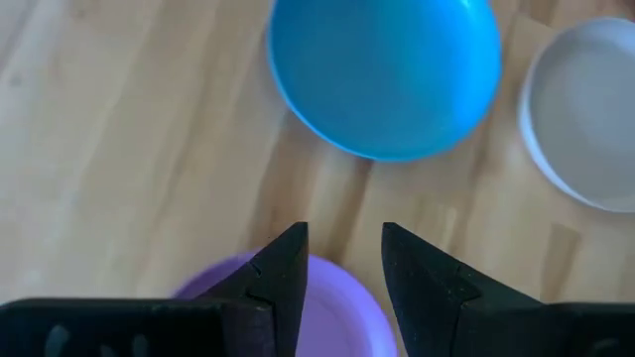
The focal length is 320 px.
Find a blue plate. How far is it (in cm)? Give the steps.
Position in the image: (387, 64)
Opposite edges: (276, 80), (498, 80)
Span in the image = 498 − 276 = 222 px
Actual span ≈ 18.8 cm
Distance = focal length × actual span / span in the image = 320 × 18.8 / 222 = 27.1 cm
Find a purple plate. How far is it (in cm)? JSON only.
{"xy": [344, 327], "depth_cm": 26.5}
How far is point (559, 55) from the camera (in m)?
0.320
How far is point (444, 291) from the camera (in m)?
0.064
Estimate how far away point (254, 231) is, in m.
0.268
